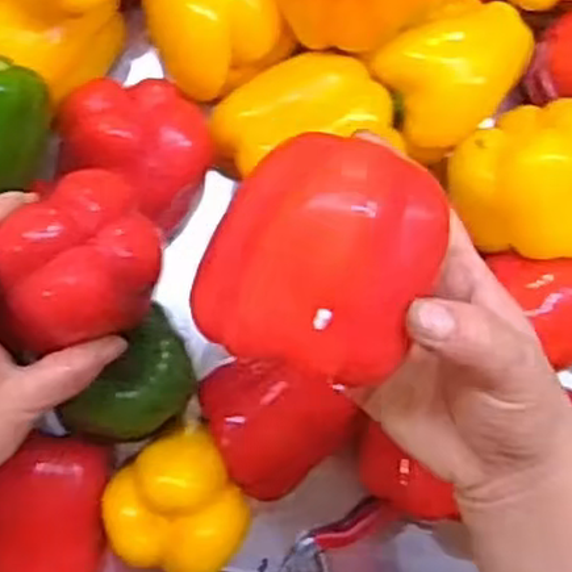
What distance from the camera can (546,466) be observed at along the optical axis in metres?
0.37

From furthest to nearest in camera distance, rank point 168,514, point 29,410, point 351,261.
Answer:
point 168,514 > point 29,410 > point 351,261

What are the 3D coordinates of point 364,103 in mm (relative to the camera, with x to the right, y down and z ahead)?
(43, -101, 514)

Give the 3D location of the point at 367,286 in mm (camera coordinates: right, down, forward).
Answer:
(27, 0, 313)

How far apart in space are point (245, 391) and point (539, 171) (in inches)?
7.91

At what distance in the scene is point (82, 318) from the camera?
419 mm

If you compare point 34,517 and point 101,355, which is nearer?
point 101,355

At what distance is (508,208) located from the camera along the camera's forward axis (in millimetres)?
520

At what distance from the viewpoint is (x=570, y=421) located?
0.37 metres

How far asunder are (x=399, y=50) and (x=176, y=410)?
23.6 cm

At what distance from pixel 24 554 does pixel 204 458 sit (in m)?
0.11

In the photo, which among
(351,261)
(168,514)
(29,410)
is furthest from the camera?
(168,514)

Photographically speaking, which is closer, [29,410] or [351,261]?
[351,261]

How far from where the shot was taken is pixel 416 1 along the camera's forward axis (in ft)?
1.63

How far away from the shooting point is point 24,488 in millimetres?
490

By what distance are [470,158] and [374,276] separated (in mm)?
237

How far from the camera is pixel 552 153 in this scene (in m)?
0.50

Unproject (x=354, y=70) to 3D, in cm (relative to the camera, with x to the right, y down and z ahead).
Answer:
(3.8, -12.1, 52.1)

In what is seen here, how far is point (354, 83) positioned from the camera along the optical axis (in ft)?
1.70

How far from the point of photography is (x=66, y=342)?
1.418ft

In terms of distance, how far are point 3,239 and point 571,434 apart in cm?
25.9

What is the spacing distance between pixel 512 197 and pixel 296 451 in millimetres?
184

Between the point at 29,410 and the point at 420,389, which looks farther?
the point at 29,410
